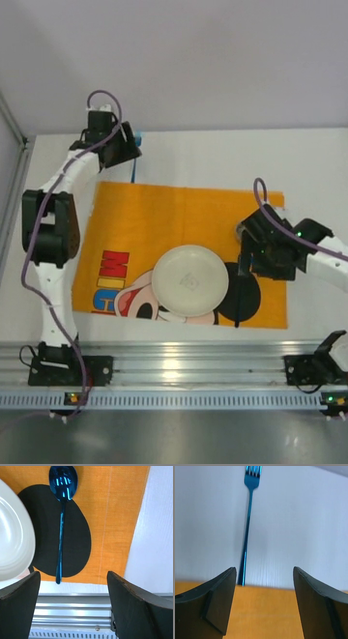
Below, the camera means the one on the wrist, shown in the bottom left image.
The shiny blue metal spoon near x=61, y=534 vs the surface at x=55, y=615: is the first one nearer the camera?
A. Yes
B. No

A. Yes

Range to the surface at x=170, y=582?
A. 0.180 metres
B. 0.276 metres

B. 0.276 metres

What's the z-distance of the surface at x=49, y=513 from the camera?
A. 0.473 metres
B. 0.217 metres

B. 0.217 metres

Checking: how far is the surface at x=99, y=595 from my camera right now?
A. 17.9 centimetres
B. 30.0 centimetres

B. 30.0 centimetres

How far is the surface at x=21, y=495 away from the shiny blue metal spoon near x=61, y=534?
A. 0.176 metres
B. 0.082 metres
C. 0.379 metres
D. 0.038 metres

B. 0.082 metres

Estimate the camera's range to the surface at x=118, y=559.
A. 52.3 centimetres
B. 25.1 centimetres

B. 25.1 centimetres

